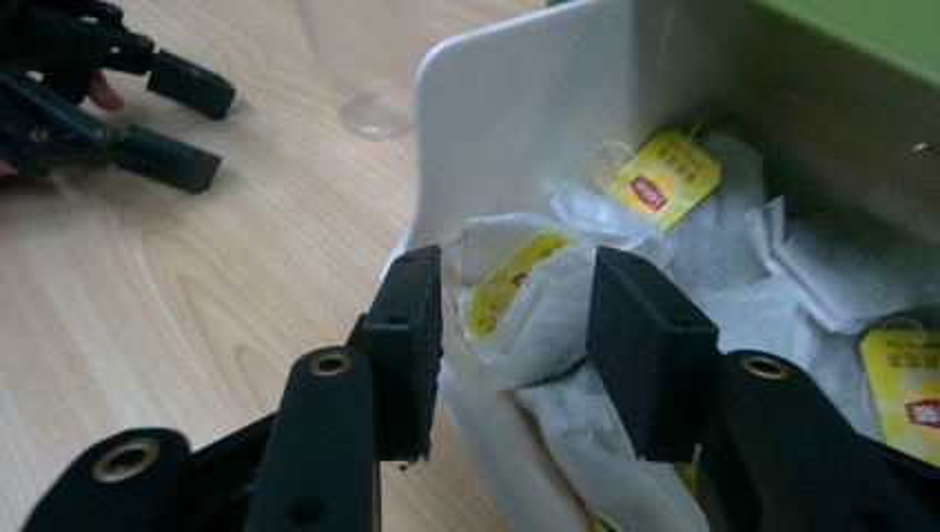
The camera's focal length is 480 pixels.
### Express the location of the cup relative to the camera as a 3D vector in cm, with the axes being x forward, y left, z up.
[21.1, 4.8, 10.4]

